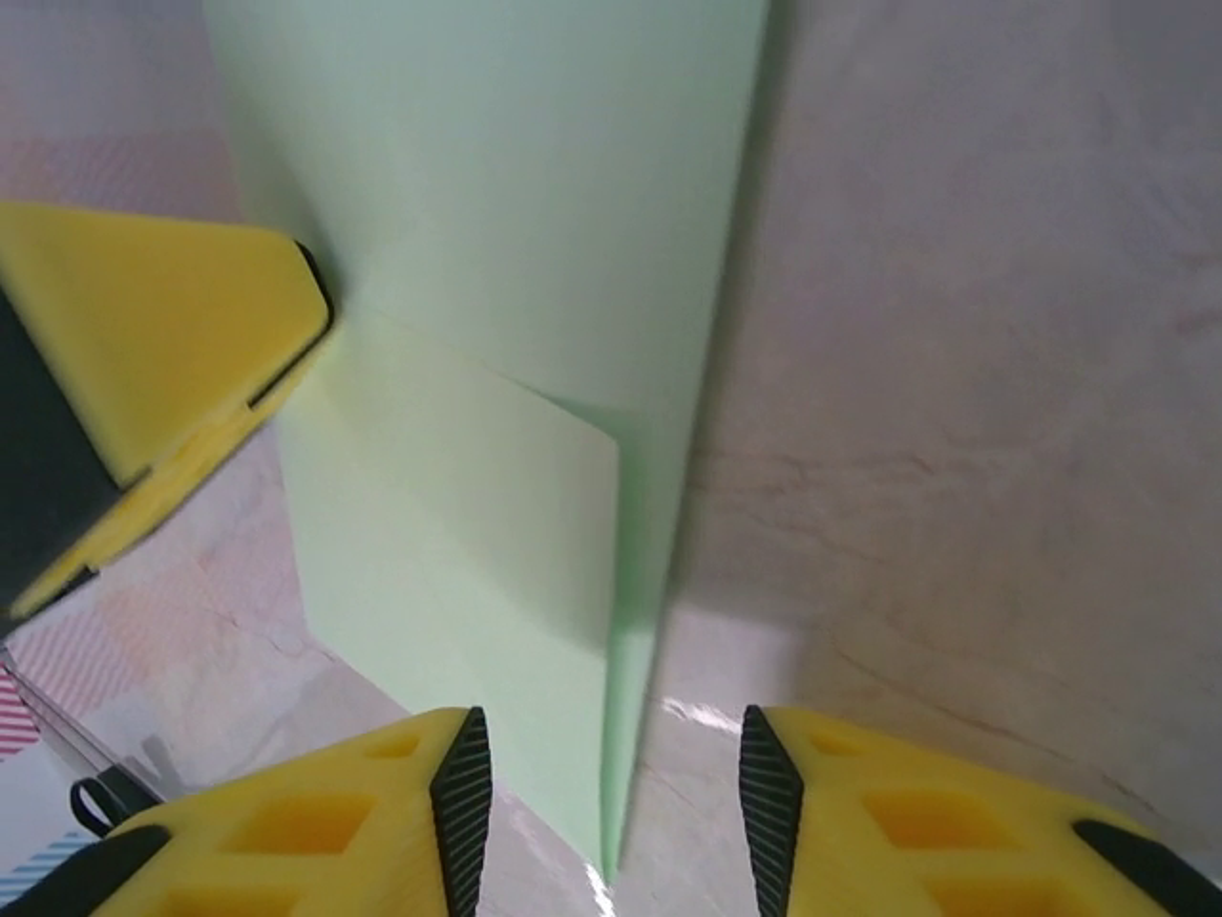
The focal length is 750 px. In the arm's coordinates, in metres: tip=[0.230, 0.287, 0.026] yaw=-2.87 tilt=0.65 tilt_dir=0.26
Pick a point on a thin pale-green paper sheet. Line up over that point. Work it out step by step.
Thin pale-green paper sheet: pixel (520, 163)
Where the gripper would land: (687, 668)
Offset right in the image ≈ -0.024 m
Offset up in the image ≈ 0.065 m
Image right, in the arm's axes = (cos(yaw), sin(yaw)) = (cos(-2.87), sin(-2.87)) = (-0.963, -0.268)
Image up, in the arm's axes = (-sin(yaw), cos(yaw)) = (0.268, -0.963)
Move = offset right × image right + offset up × image up = -0.024 × (-0.963, -0.268) + 0.065 × (0.268, -0.963) = (0.041, -0.056) m
New position = tip + move = (0.230, 0.287) + (0.041, -0.056) = (0.271, 0.231) m
Length of the move = √(0.041² + (-0.056)²) = 0.069 m
Lined up before moving (within 0.02 m)? 0.069 ≥ 0.02, so no
